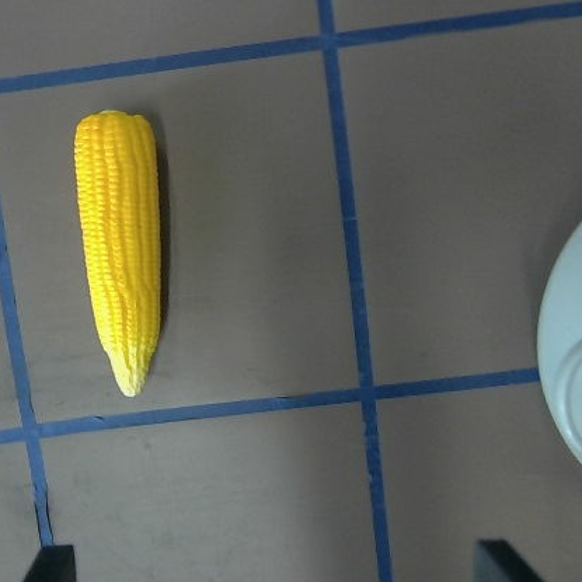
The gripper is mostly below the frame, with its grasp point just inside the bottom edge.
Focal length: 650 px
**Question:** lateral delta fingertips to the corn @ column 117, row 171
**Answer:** Left 0.075 metres

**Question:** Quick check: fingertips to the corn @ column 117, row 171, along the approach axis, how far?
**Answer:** ~0.251 metres

